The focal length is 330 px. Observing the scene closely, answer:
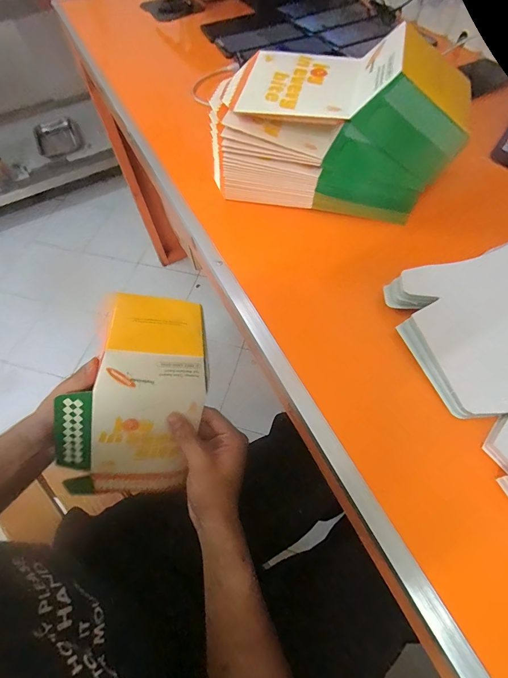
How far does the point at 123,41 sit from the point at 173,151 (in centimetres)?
56.4

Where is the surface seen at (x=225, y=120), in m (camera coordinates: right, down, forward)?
(-0.029, -0.219, 0.333)

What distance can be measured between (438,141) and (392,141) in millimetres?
39

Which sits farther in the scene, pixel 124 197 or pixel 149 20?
pixel 124 197

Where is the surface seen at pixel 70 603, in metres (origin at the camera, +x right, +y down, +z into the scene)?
(-0.154, 0.222, 0.279)

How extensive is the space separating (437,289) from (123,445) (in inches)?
13.58

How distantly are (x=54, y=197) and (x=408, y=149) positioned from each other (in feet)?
6.60

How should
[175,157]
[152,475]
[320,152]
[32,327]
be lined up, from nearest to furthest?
[320,152], [152,475], [32,327], [175,157]

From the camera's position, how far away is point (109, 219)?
1818 mm

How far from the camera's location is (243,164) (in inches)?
14.65

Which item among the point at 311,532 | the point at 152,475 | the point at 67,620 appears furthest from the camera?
the point at 311,532

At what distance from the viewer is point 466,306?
29.9 centimetres

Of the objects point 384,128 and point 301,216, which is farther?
point 301,216

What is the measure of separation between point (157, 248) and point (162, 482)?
123.9 centimetres

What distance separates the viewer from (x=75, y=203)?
184.1 centimetres

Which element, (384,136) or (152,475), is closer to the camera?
(384,136)

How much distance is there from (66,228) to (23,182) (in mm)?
270

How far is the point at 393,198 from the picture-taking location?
346 millimetres

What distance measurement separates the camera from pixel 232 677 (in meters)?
0.31

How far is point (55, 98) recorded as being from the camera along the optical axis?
1945mm

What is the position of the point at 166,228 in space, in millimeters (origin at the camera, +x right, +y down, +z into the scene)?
(-363, -454, 1372)

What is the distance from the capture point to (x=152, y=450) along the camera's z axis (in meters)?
0.36

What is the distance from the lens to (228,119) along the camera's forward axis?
1.085ft
